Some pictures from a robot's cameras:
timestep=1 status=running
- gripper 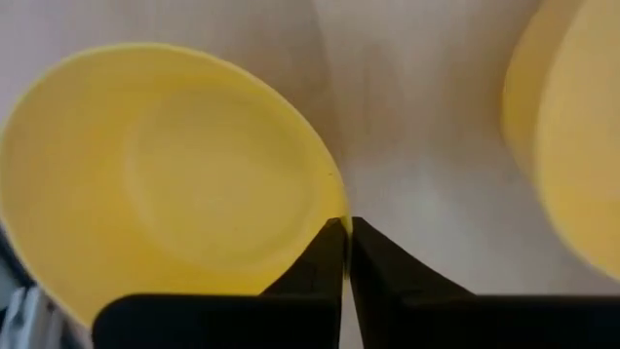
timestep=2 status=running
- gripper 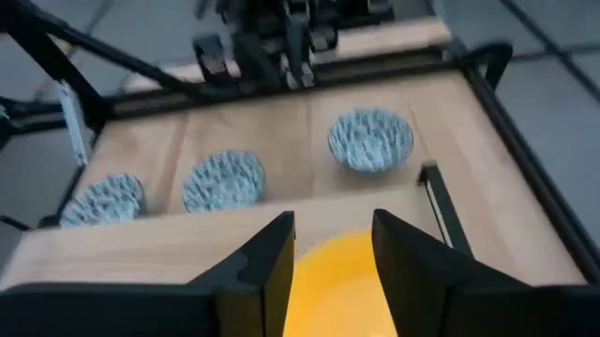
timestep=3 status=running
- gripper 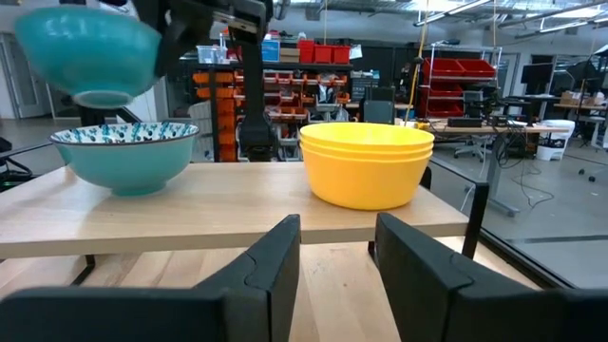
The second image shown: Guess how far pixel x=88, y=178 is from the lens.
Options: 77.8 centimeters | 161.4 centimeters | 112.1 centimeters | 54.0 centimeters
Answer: 54.0 centimeters
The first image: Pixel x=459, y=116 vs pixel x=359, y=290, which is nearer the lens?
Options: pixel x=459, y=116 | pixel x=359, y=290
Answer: pixel x=359, y=290
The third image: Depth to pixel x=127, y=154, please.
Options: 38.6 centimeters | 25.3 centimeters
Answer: 25.3 centimeters
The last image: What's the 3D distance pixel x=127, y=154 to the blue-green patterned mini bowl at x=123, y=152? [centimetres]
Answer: 0.3 centimeters.
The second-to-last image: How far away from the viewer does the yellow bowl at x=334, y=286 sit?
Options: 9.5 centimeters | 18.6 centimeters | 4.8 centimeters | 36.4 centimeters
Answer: 18.6 centimeters
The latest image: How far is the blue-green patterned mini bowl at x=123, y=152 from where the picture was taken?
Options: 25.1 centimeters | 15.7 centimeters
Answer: 25.1 centimeters
